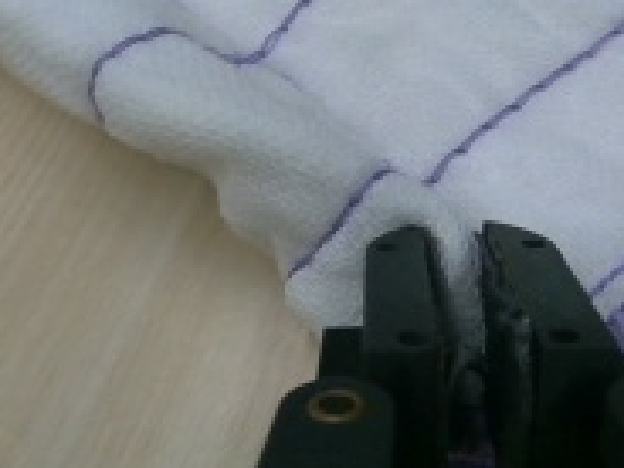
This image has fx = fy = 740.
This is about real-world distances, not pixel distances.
### What's the distance between the point at column 45, row 330 and the point at column 367, row 408?
roughly 3 inches

### In this photo, does the point at column 473, row 35 lie less than 8 inches from the point the shot was taken from?
yes

### Estimate depth: the point at column 133, row 347.
roughly 5 inches

